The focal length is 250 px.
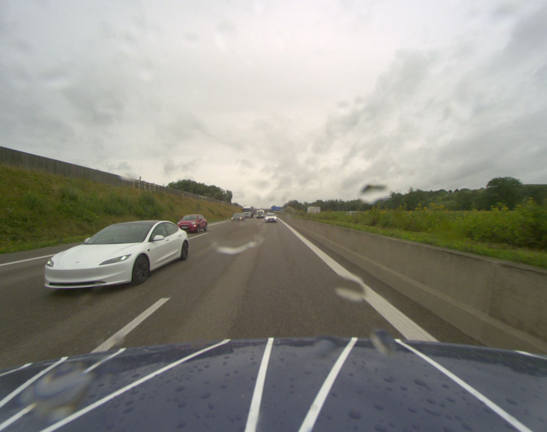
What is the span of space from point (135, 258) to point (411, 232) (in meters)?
7.71

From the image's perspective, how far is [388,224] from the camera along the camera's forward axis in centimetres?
937

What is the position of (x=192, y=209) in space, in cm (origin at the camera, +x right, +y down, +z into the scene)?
(-1913, -153, 5748)

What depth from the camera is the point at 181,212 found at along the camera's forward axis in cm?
4915

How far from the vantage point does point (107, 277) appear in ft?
16.4

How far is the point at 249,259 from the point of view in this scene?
879 cm

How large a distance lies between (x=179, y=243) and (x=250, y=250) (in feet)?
12.3

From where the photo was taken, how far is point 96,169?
35.2 m

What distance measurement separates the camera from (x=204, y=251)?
36.6 ft

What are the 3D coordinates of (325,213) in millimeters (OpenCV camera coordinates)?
(4517, -245, 21650)

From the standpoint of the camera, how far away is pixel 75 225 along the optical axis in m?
20.6

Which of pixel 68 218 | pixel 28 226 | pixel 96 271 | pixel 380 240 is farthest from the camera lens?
pixel 68 218

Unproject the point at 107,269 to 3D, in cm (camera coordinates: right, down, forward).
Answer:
(-337, 109, 496)

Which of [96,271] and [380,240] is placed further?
[380,240]

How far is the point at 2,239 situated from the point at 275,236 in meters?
16.5

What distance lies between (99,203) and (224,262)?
24293 mm

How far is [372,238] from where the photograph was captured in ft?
22.6

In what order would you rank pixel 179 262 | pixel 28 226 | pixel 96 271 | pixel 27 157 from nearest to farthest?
pixel 96 271 → pixel 179 262 → pixel 28 226 → pixel 27 157

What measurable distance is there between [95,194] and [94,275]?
28995 millimetres

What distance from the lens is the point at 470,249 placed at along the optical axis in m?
4.96

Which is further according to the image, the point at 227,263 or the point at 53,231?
the point at 53,231

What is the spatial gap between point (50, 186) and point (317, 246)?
28.2 metres
